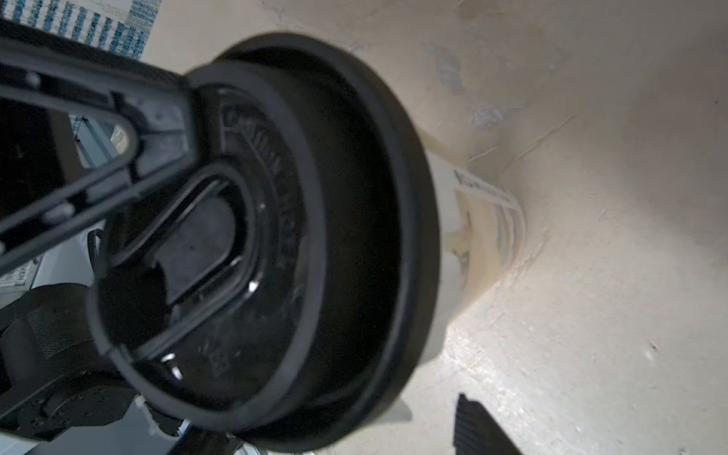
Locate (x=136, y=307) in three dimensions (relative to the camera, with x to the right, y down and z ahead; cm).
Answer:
(-5.3, 1.7, 9.3)

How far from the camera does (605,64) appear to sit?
0.686ft

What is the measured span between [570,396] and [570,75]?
15.7cm

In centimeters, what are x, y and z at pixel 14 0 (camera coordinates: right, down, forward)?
(-36.0, -21.8, 38.5)

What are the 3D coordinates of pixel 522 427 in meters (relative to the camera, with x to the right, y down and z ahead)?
(0.086, 0.102, 0.234)

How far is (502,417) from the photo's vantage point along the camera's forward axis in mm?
239

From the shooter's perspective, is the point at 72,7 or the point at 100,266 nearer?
the point at 100,266

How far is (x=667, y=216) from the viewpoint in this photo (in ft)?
0.651

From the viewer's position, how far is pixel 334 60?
76 millimetres

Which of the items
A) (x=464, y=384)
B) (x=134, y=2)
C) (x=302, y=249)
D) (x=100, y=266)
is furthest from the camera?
(x=134, y=2)

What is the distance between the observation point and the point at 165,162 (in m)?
0.086

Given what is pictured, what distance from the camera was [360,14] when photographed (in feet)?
0.930

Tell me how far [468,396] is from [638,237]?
123 millimetres

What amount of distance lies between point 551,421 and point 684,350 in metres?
0.071

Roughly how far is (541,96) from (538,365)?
0.137 metres

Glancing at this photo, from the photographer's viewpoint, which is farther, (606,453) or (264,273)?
(606,453)

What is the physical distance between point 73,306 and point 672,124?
0.361m

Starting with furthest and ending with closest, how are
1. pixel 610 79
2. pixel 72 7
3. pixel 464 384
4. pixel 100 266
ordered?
pixel 72 7 > pixel 464 384 > pixel 610 79 > pixel 100 266

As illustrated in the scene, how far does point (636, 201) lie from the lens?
0.671ft

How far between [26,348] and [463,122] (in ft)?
0.993

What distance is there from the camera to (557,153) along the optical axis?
221 mm

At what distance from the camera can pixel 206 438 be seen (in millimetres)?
83
